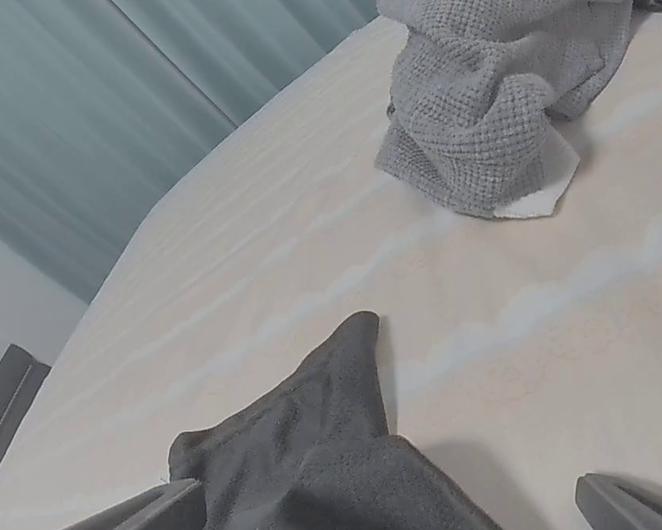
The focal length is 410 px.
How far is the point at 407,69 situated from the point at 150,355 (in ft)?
1.096

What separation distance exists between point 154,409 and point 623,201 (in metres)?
0.317

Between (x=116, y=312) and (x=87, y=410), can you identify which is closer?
(x=87, y=410)

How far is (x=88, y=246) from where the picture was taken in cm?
205.3

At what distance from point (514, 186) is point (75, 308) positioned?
272.5cm

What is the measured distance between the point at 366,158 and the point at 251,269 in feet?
0.405

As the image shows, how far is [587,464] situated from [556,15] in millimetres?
194

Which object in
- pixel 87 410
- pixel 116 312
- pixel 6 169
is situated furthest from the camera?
pixel 6 169

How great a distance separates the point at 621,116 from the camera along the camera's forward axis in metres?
0.150

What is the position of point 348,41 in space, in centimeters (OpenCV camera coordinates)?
(3.4, -54.8, 94.4)

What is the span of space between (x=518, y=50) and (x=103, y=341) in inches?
25.01

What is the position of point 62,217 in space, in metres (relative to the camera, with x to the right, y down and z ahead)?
(-1.376, -0.246, 1.919)

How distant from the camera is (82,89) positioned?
57.08 inches

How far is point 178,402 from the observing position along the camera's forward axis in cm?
26.6

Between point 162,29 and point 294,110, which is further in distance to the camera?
point 162,29

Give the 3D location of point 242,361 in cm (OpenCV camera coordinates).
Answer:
(-5.3, 5.6, 23.9)

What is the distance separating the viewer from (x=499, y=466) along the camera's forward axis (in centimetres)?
10.0

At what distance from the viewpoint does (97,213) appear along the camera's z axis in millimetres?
1883

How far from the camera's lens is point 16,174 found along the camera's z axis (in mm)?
1740

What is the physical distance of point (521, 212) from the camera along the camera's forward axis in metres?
0.150

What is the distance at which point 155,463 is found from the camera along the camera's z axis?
0.778 ft

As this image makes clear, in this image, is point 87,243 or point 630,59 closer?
point 630,59

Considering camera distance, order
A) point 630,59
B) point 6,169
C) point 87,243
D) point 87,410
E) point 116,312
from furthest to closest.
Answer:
point 87,243 → point 6,169 → point 116,312 → point 87,410 → point 630,59
